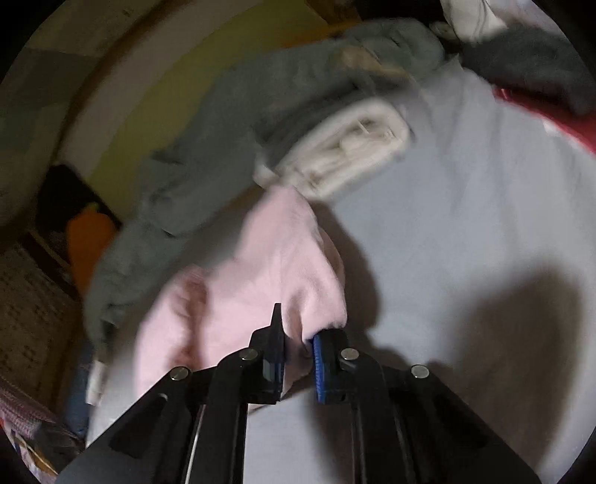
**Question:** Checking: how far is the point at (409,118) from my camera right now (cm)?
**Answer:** 18.6

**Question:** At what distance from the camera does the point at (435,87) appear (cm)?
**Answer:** 17.8

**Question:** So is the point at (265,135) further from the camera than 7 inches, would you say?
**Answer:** yes

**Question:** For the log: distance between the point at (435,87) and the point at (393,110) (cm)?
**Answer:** 8.5

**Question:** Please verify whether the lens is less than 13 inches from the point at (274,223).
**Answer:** yes

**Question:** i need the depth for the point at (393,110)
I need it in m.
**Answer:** 0.178

